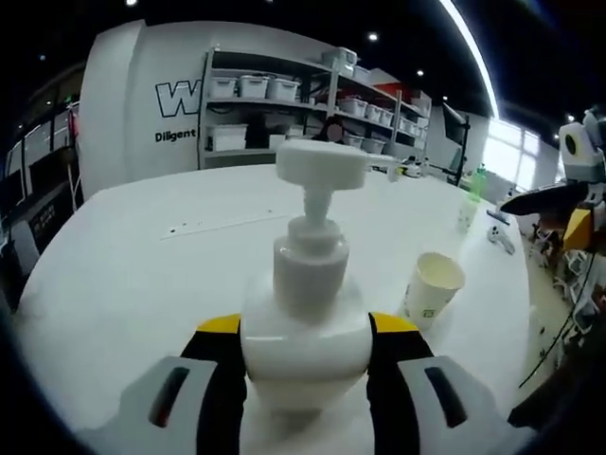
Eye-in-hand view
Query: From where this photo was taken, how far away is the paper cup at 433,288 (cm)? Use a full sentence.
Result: The paper cup at 433,288 is at a depth of 16.9 cm.
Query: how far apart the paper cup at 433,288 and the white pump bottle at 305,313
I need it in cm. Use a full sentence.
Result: Taking depth into account, the paper cup at 433,288 and the white pump bottle at 305,313 are 15.9 cm apart.
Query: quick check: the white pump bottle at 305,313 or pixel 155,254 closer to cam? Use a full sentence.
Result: The nearer to the camera, of the white pump bottle at 305,313 and pixel 155,254, is the white pump bottle at 305,313.
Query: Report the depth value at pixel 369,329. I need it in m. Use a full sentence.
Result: Pixel 369,329 has a depth from the camera of 0.083 m.
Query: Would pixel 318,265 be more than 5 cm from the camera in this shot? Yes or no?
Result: yes
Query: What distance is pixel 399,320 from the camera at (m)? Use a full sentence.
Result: Measured from the camera, pixel 399,320 is 0.092 m away.
